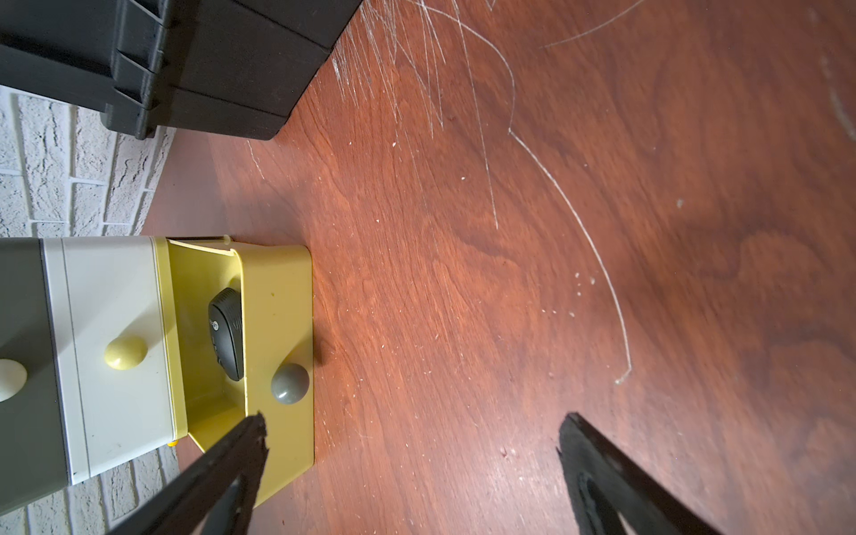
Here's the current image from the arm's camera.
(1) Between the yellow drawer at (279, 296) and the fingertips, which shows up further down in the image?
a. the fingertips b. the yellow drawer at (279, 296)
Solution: a. the fingertips
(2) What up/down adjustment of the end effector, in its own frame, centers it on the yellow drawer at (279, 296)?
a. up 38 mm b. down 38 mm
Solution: b. down 38 mm
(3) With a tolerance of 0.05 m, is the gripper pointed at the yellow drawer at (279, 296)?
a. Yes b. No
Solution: b. No
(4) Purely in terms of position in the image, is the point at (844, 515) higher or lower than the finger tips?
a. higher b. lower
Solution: b. lower
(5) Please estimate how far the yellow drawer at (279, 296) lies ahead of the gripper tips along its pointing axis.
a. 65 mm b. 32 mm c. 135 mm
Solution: c. 135 mm
